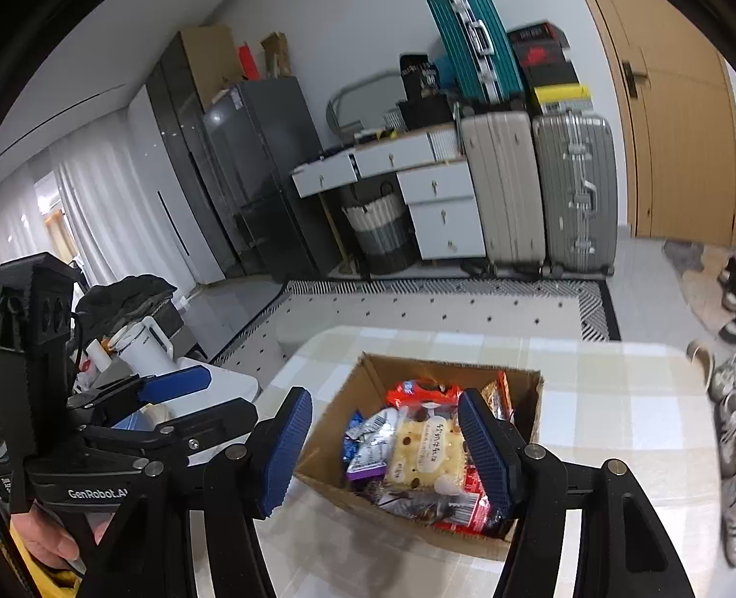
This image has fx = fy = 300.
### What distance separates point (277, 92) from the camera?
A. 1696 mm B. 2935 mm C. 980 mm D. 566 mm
A. 1696 mm

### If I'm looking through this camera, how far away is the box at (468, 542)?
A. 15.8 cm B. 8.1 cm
A. 15.8 cm

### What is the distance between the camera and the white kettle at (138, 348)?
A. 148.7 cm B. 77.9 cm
B. 77.9 cm

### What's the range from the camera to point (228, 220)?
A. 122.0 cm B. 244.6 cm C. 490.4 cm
B. 244.6 cm

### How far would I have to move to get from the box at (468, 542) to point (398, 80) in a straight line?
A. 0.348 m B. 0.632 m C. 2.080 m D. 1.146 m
C. 2.080 m

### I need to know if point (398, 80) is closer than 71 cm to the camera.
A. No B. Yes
A. No

